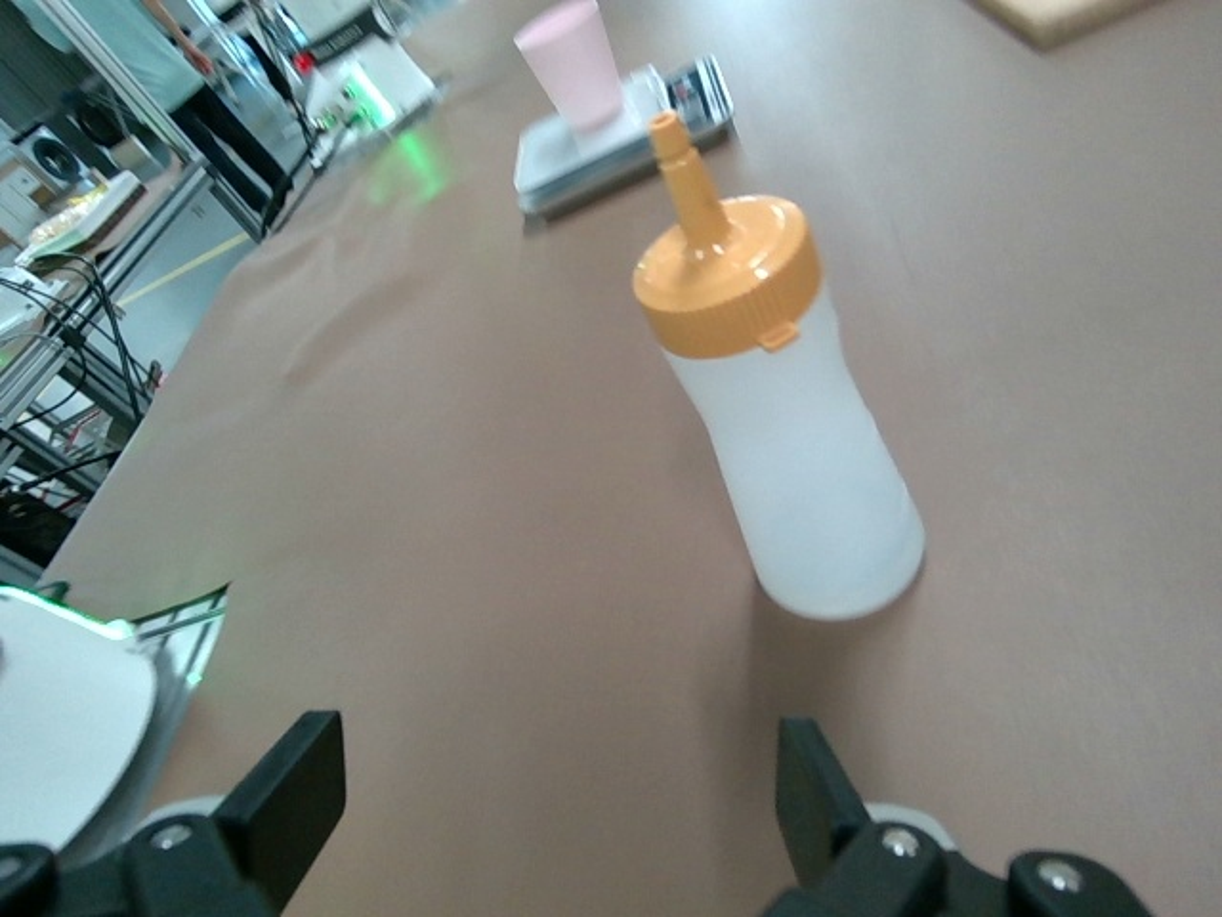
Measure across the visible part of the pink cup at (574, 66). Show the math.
Real span ~ 6.4 cm
Edges: (543, 85), (608, 46)
Apparent span = sqrt((608 - 543)**2 + (85 - 46)**2) = 76 px
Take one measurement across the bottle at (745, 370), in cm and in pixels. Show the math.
Real span ~ 4.8 cm
Edges: (687, 393), (837, 335)
Apparent span = sqrt((837 - 687)**2 + (393 - 335)**2) = 161 px
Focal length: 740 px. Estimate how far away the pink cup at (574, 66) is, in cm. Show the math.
Depth = focal length * real span / apparent span = 740 * 6.4 / 76 = 62.3 cm
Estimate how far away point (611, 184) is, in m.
0.643
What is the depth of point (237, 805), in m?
0.114
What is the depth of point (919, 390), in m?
0.352
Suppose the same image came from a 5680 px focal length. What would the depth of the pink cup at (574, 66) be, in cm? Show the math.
Depth = focal length * real span / apparent span = 5680 * 6.4 / 76 = 478.3 cm
